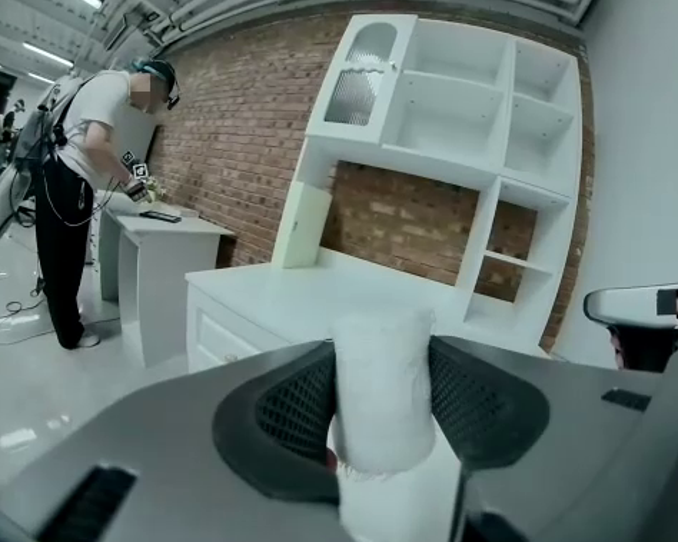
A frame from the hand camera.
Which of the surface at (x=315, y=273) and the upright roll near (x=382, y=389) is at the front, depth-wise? The upright roll near (x=382, y=389) sits closer.
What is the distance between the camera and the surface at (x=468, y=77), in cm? About 64.2 cm.
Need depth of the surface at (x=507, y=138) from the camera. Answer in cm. 47.5 cm.
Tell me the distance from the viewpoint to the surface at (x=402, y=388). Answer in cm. 8.8 cm or so.
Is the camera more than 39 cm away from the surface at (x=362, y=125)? yes
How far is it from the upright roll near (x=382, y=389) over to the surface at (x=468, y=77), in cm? Straight line: 122.5 cm.
